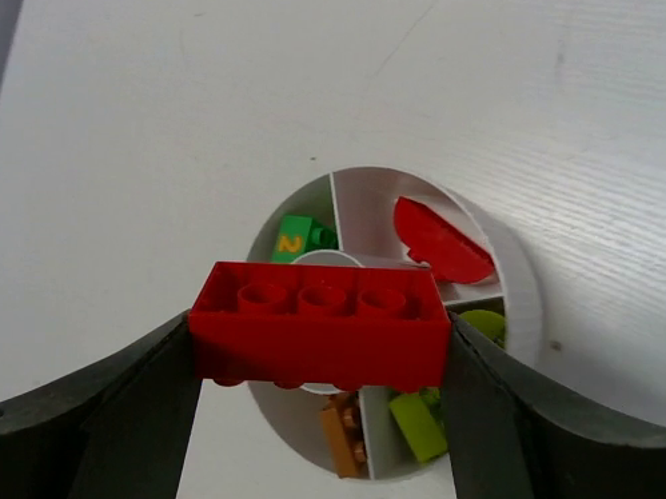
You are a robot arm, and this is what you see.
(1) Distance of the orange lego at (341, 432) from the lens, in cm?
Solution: 23.3 centimeters
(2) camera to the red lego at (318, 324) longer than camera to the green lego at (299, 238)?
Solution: No
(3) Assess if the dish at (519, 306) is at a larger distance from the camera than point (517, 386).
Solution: Yes
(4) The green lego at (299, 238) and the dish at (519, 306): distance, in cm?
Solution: 11.5 centimeters
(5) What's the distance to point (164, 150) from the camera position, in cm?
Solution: 47.9 centimeters
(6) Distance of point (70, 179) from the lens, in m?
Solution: 0.563 meters
